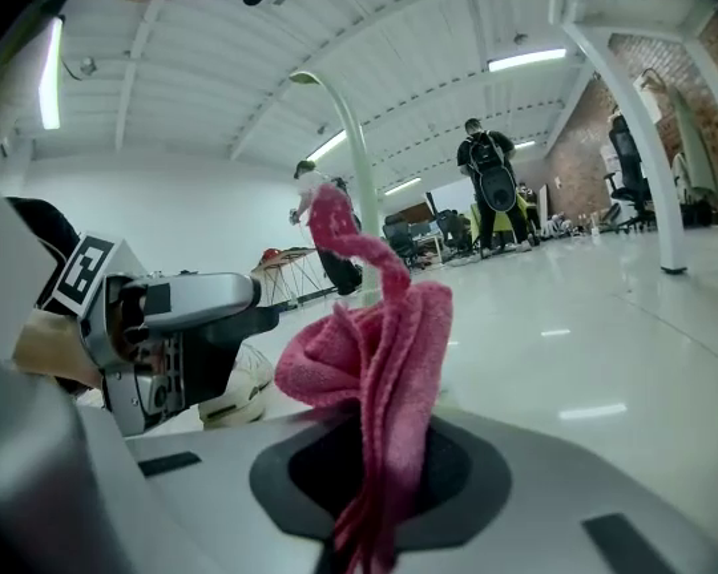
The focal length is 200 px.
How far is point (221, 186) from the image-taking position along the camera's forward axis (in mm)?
2831

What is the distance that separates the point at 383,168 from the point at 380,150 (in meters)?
0.868

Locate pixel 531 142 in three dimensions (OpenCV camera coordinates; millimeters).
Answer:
(4079, -3698, 3353)

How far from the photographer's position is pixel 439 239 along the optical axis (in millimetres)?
4847

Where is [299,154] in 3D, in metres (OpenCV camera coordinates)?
(-1.232, -2.664, 3.687)

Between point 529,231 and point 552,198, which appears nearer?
point 529,231

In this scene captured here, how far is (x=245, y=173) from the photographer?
3180mm

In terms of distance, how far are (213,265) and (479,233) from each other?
3.597 meters

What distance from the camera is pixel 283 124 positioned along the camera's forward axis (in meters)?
2.761

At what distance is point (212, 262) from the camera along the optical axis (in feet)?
8.605

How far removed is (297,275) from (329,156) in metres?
2.683

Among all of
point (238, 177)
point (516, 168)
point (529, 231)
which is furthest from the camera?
point (516, 168)

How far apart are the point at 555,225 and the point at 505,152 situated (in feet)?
9.137

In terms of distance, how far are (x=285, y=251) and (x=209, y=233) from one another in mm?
1333

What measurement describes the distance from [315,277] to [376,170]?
11.229ft

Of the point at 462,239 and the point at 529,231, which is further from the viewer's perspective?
the point at 462,239

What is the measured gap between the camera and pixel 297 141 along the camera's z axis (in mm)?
3287

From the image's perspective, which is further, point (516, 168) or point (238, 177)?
point (516, 168)

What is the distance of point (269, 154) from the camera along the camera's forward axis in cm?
338.4

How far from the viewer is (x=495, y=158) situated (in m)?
1.550

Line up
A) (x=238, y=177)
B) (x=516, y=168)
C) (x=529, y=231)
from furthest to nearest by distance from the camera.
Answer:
(x=516, y=168) → (x=238, y=177) → (x=529, y=231)

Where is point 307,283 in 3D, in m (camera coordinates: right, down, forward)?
(-0.990, -0.069, 3.879)

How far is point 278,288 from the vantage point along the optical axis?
3.329 metres
